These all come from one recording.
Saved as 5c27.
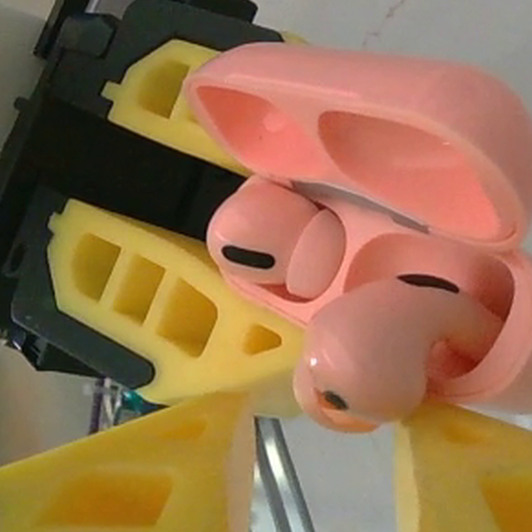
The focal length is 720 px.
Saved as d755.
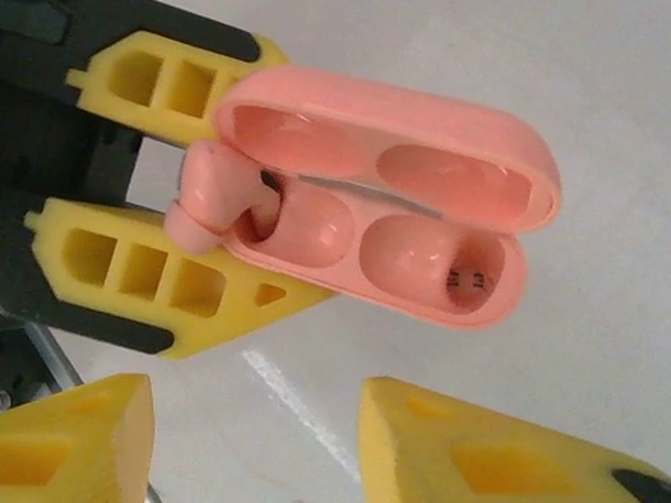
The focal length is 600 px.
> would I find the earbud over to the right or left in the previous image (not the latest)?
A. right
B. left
A. right
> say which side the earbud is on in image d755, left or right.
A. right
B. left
B. left
